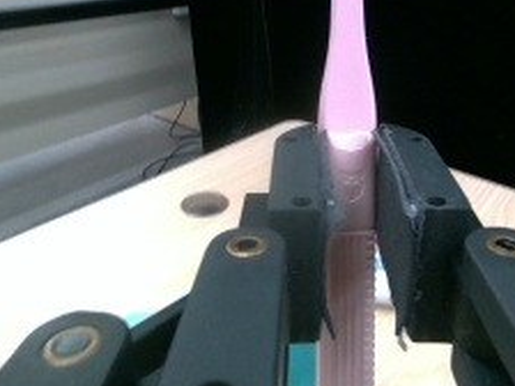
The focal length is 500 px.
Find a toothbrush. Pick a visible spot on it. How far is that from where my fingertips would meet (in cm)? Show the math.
Where the fingertips would meet: at (344, 169), depth ≈ 11.4 cm
Toothbrush: at (346, 104), depth ≈ 10.6 cm
Forward = object depth - fingertip depth = 10.6 - 11.4 = -0.8 cm
Right of the fingertips ≈ 0.0 cm
Down from the fingertips ≈ -1.4 cm
Total distance = sqrt(forward^2 + right^2 + down^2) = sqrt((-0.8)^2 + 0.0^2 + (-1.4)^2) = 1.6 cm
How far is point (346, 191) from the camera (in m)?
0.102
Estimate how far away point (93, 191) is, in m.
1.676
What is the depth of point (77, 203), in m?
1.582
